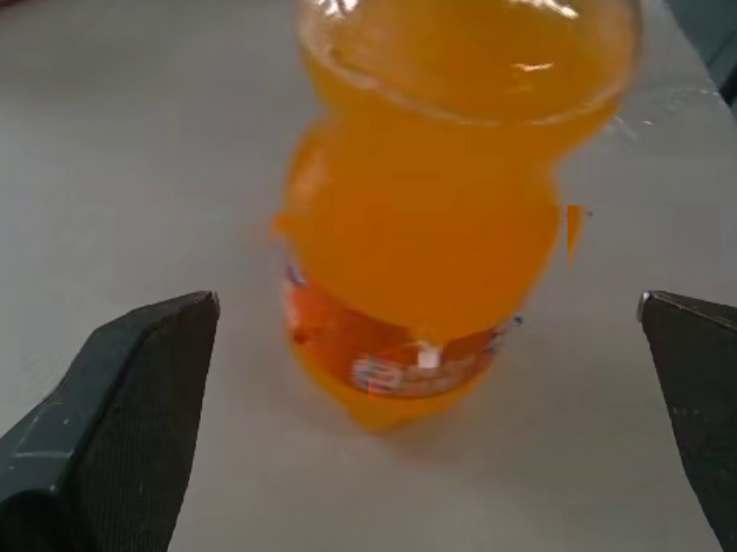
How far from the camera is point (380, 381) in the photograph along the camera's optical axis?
128 mm

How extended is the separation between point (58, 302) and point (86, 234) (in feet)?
0.08

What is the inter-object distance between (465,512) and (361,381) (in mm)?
42

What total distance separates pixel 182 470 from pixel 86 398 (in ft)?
0.07

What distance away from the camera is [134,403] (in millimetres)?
68

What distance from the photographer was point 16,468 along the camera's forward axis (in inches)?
2.23

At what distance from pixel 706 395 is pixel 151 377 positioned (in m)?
0.07

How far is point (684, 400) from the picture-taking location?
89 mm

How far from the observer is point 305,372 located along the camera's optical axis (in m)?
0.16

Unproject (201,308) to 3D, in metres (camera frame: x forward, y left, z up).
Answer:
(0.097, 0.026, -0.005)

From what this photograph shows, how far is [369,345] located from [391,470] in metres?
0.04

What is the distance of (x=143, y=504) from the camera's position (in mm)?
69

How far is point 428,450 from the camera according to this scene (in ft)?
0.49

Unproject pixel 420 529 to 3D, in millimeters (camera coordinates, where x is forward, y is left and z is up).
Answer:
(139, -12, -58)

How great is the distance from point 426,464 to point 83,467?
0.10m

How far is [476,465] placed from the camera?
0.489ft

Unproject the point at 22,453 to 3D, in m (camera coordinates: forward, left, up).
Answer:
(0.058, 0.033, -0.017)

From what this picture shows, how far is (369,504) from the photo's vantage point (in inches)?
5.55
